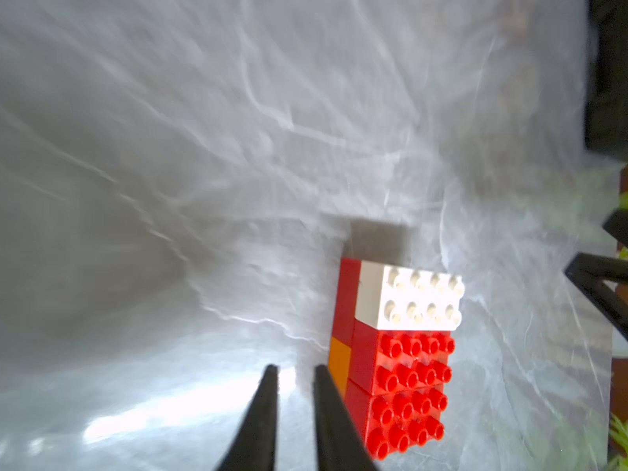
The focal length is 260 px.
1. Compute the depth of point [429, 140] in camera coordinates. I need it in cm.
Looks like 22.1 centimeters.
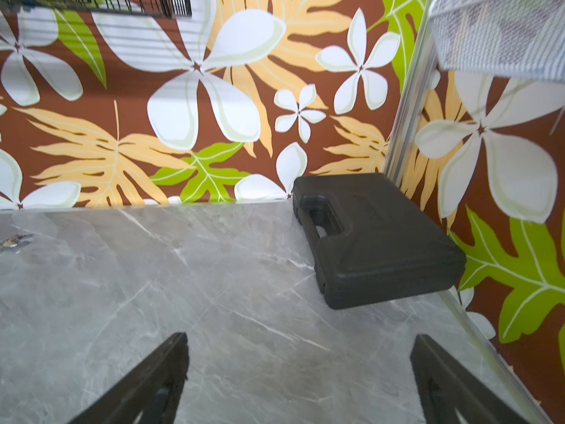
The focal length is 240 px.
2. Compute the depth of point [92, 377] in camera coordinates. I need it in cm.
Looks like 24.5 centimeters.
